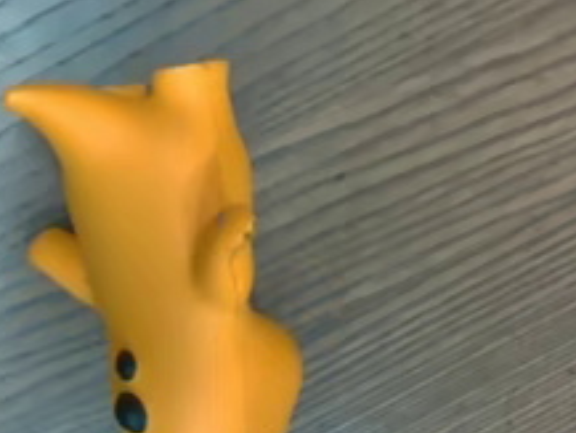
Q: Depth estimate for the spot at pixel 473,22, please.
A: ~0.342 m
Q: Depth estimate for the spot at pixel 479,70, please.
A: ~0.345 m
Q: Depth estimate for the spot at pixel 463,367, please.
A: ~0.360 m
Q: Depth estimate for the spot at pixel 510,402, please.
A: ~0.367 m
